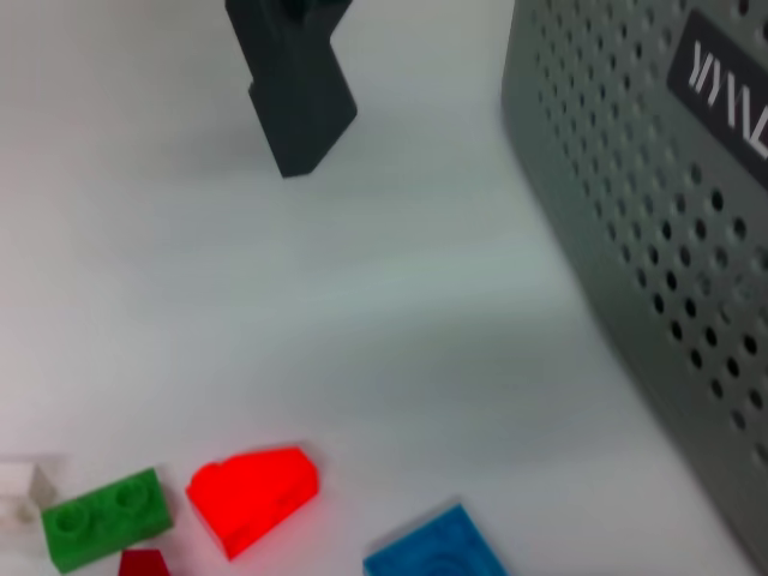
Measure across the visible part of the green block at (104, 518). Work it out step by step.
Actual size: about 1.8 cm
Opposite edges: (93, 490), (117, 551)
Size in the image = sqrt((117 - 93)^2 + (551 - 490)^2) = 66 px
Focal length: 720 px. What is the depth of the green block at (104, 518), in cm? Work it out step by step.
Depth = focal length * actual size / size in the image = 720 * 1.8 / 66 = 19.6 cm
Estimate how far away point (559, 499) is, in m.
0.214
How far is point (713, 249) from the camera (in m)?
0.186
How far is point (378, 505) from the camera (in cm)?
21.0
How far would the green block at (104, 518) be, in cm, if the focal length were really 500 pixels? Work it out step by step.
Depth = focal length * actual size / size in the image = 500 * 1.8 / 66 = 13.6 cm
